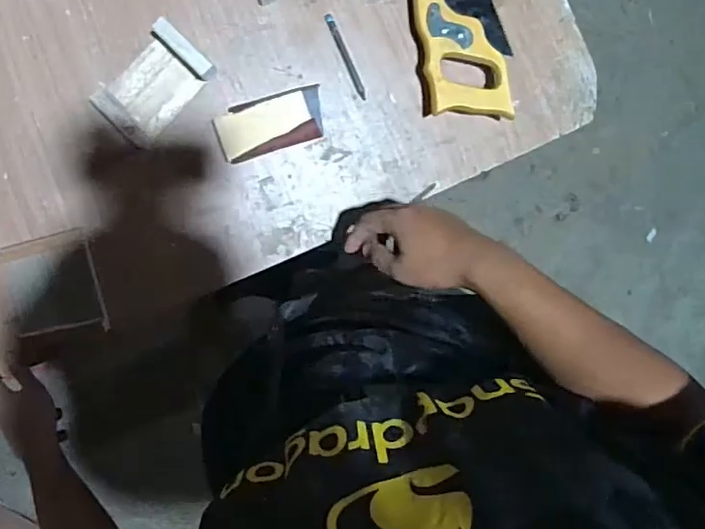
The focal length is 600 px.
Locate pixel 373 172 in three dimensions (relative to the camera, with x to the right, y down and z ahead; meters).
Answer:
(0.024, -0.103, 0.664)

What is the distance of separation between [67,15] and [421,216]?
457 millimetres

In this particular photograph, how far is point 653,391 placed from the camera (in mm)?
401

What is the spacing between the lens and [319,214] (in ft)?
2.170

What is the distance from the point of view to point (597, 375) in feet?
1.376

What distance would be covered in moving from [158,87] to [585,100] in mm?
518

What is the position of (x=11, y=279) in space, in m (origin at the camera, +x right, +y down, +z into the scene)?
(-0.390, 0.025, 0.606)

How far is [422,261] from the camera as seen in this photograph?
51.7 centimetres

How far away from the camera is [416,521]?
0.283 metres

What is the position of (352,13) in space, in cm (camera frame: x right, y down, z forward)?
(0.3, -28.2, 63.2)

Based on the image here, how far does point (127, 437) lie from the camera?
138.7cm

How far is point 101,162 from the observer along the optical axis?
2.037ft

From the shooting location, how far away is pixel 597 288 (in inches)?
63.33

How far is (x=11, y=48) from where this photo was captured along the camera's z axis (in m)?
0.578

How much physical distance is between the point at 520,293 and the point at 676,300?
1514mm
